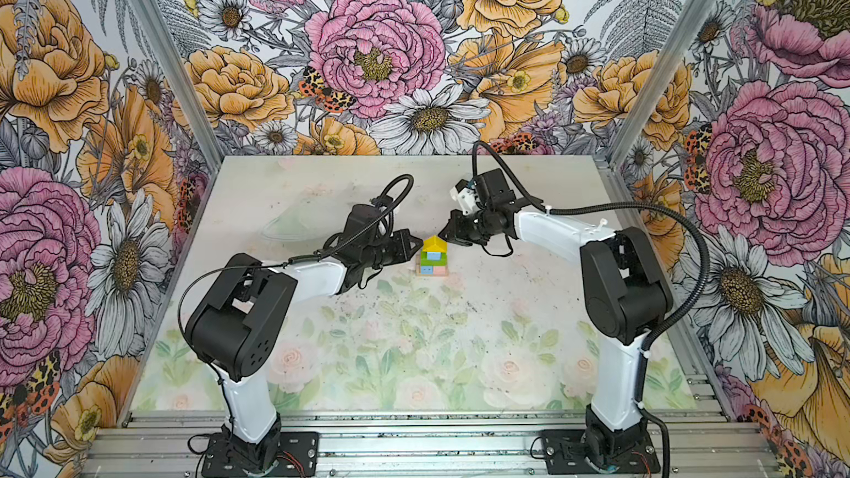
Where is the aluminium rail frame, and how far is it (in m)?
(355, 447), 0.776 m
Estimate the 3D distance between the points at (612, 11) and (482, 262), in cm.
64.7
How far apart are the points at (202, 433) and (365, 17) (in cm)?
89.1
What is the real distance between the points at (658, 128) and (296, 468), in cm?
113.4
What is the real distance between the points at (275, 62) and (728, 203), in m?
1.051
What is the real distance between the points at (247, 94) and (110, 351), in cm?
65.6
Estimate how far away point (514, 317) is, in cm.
92.6
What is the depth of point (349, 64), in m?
1.031
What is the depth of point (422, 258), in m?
0.947
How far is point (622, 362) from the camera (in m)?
0.573
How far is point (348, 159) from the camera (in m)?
1.259
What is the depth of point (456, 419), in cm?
82.0
